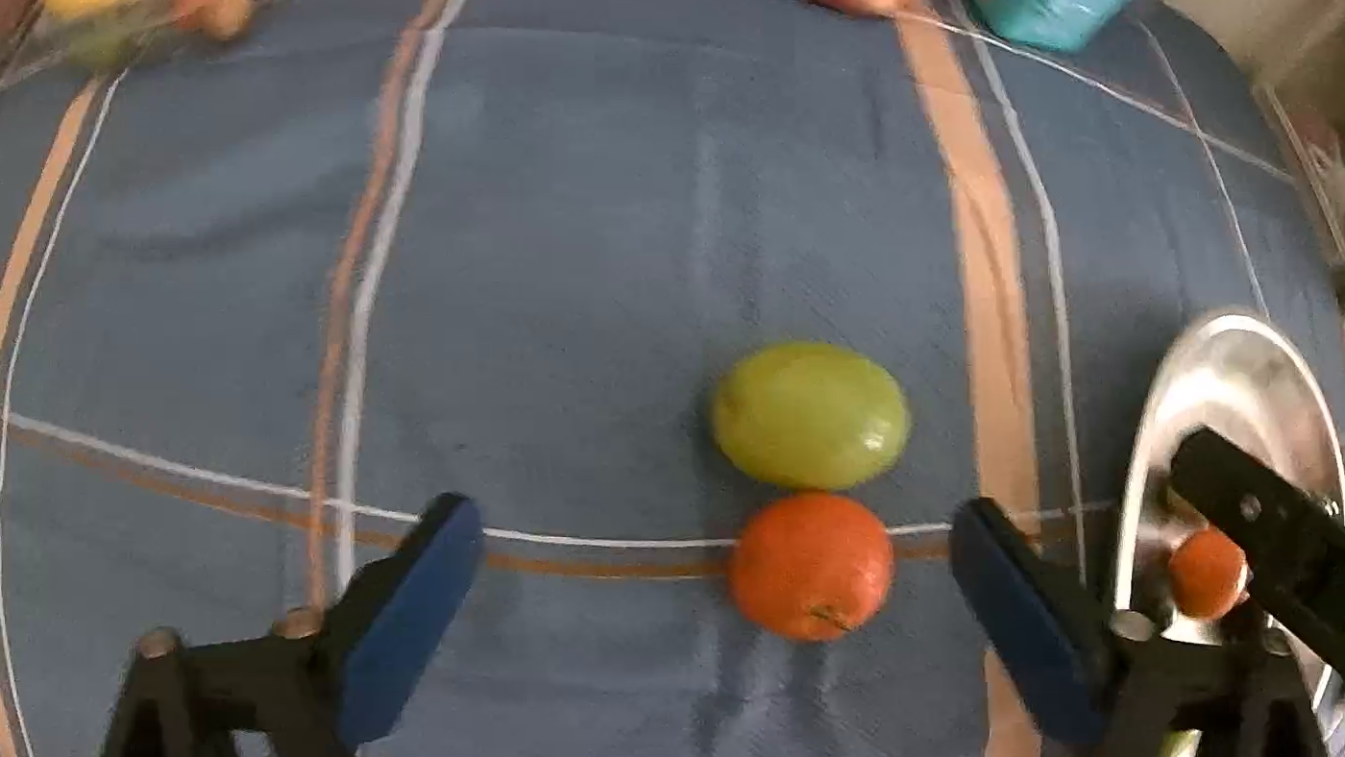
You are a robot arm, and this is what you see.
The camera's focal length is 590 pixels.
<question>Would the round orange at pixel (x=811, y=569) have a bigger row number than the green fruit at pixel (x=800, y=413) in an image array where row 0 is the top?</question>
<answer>Yes.</answer>
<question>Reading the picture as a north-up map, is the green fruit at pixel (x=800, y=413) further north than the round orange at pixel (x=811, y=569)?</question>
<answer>Yes.</answer>
